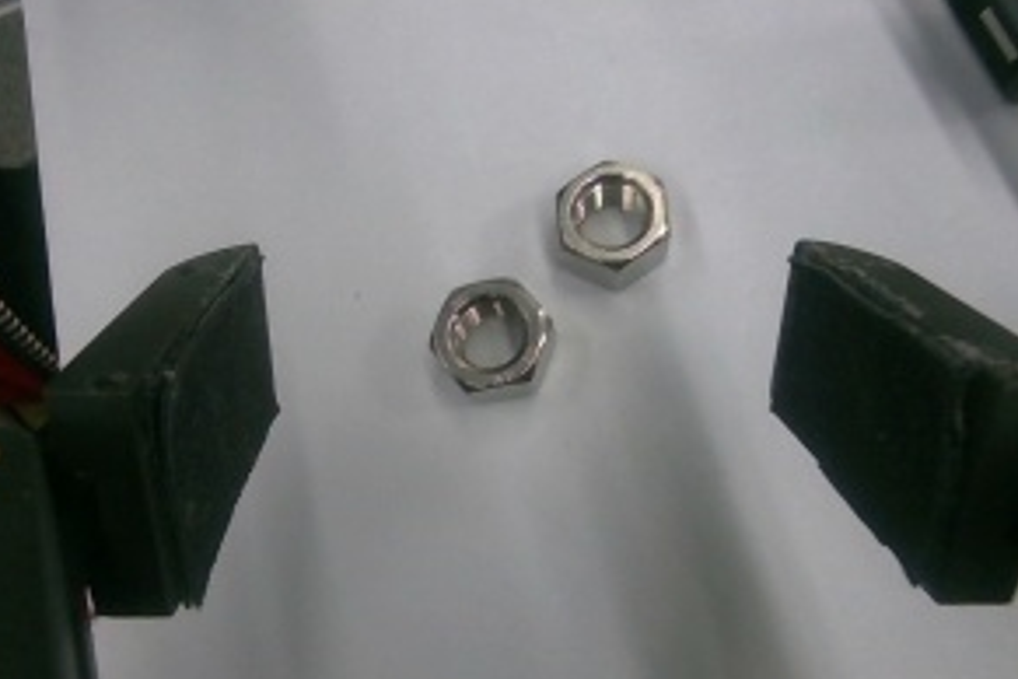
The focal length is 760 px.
What would you say the width of the nut at x=617, y=187 is? Answer: 0.8 inches
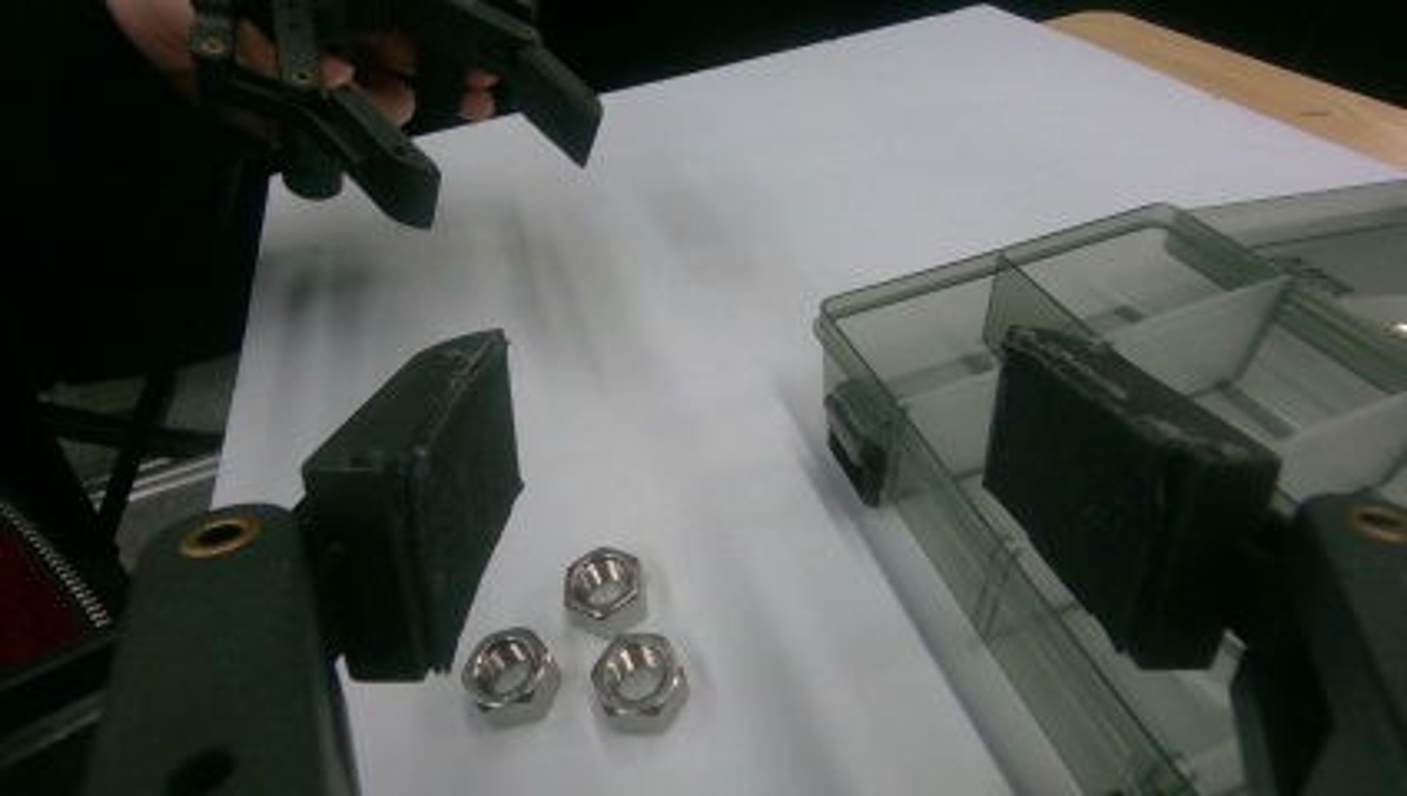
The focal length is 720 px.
What would you say the width of the shiny steel hex nut at x=608, y=608 is? Answer: 0.8 inches
